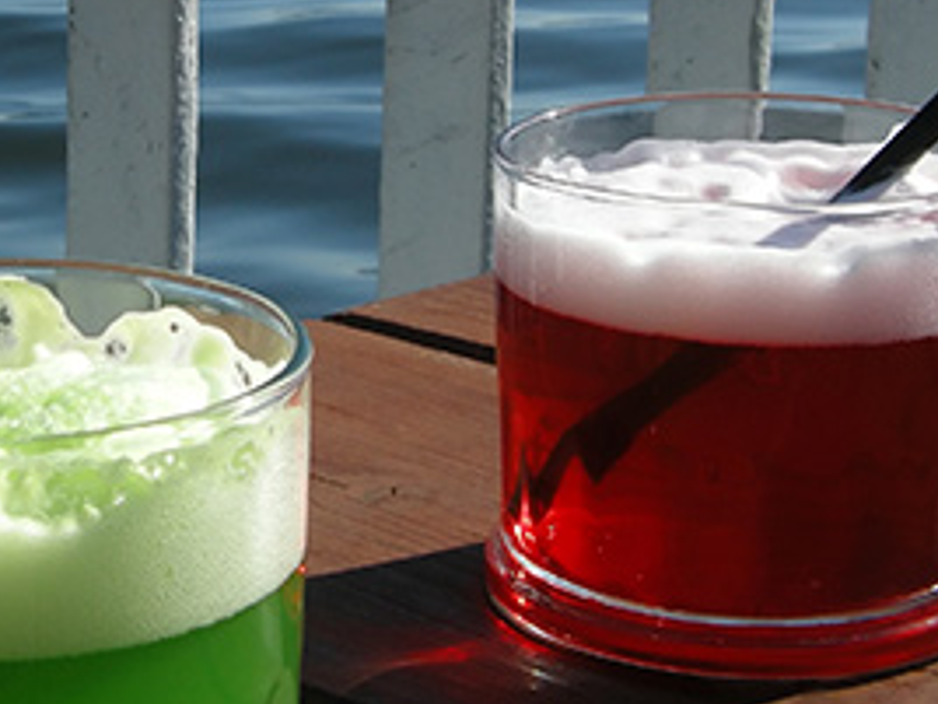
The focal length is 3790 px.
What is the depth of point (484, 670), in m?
0.679
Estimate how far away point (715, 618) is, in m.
0.675
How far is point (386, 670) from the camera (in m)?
0.679
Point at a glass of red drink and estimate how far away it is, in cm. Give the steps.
Pixel: (750, 383)
Edges: (729, 96), (771, 677)
Span in the image = √((771 - 729)² + (677 - 96)²) = 583 px
Real span ≈ 10.3 cm
Depth = focal length · real span / span in the image = 3790 · 10.3 / 583 = 67.0 cm
